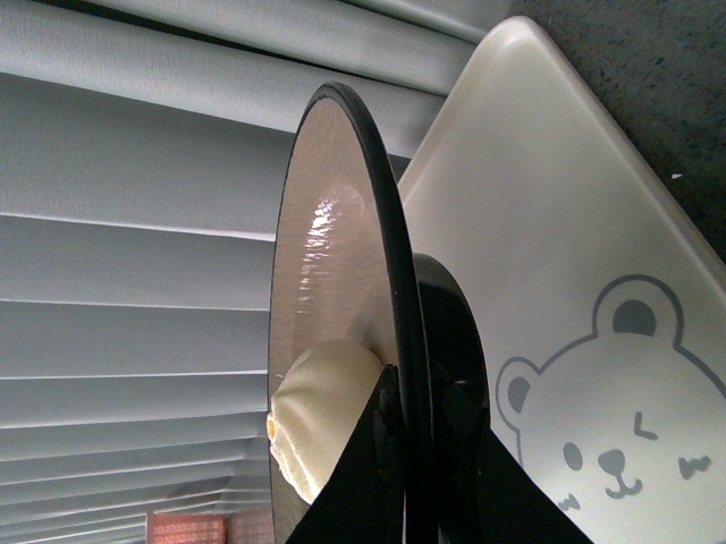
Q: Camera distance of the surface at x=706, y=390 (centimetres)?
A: 13.6 centimetres
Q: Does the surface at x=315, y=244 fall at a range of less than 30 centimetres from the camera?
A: Yes
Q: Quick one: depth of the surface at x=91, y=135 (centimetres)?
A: 30.1 centimetres
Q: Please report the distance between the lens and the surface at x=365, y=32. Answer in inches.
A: 9.9 inches
